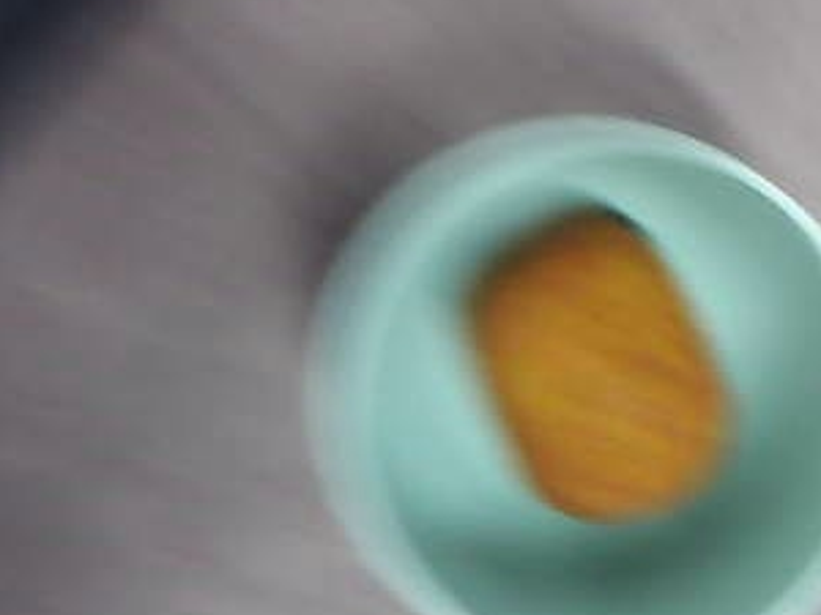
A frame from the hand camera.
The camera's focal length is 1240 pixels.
Work out how long the yellow-brown fruit at column 600, row 367 is. [cm] Reply in plain English. -> The estimated length of the yellow-brown fruit at column 600, row 367 is 7.3cm.
Measured side to side, is the yellow-brown fruit at column 600, row 367 larger than 2cm? Return a boolean. -> true
Depth estimate for the yellow-brown fruit at column 600, row 367, please. [cm] Reply in plain English. -> Relative to the camera, the yellow-brown fruit at column 600, row 367 sits at a depth of 28.2cm.
